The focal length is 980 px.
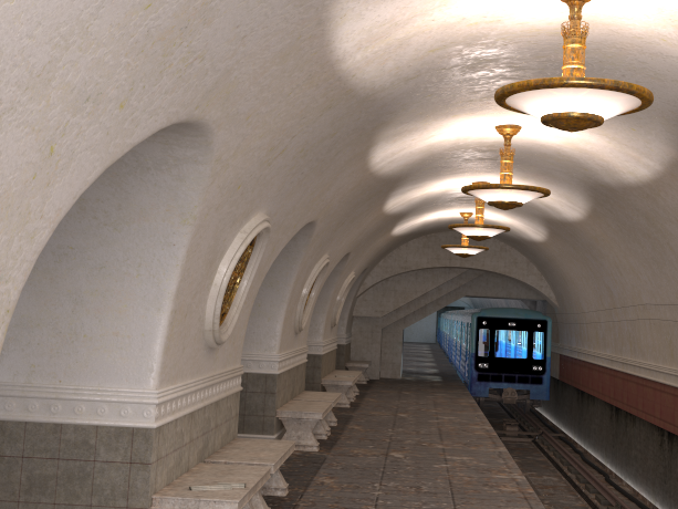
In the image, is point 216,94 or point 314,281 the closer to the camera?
point 216,94

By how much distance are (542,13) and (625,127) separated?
130 inches

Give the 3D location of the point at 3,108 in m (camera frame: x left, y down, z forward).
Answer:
(1.17, -0.51, 3.48)

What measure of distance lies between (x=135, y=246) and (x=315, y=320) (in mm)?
12198

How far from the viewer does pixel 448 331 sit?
149 ft

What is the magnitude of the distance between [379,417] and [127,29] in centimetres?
1400

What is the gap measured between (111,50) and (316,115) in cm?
363

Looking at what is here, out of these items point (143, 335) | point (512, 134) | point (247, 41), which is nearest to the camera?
point (247, 41)

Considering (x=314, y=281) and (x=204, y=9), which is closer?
(x=204, y=9)

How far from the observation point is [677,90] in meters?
7.95

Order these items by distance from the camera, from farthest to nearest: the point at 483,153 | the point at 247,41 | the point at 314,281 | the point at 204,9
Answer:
1. the point at 314,281
2. the point at 483,153
3. the point at 247,41
4. the point at 204,9

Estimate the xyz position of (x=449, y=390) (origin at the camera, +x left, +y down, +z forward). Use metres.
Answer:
(-2.74, 3.34, 24.34)

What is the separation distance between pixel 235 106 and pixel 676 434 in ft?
34.3

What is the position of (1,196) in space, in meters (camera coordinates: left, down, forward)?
(1.28, -0.22, 3.80)

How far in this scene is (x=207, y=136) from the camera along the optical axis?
5872 millimetres

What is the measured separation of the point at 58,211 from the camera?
4386mm

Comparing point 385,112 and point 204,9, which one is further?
point 385,112

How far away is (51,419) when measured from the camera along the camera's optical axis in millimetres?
6969

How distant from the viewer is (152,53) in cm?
429

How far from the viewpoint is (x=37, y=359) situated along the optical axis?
7.03 meters

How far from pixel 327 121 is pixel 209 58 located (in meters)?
3.06

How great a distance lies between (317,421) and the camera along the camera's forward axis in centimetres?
1294

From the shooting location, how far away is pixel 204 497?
699 centimetres
